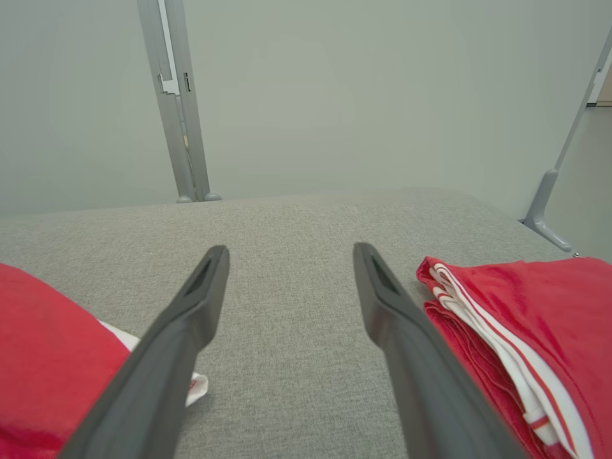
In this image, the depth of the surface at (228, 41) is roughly fifty-nine centimetres.
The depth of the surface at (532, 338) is twenty centimetres.
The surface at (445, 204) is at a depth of forty-four centimetres.
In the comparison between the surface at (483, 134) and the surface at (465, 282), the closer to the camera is the surface at (465, 282).
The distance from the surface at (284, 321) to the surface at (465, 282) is fourteen centimetres.
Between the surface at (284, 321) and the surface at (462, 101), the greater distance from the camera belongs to the surface at (462, 101).
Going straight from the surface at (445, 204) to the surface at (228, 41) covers forty-nine centimetres.
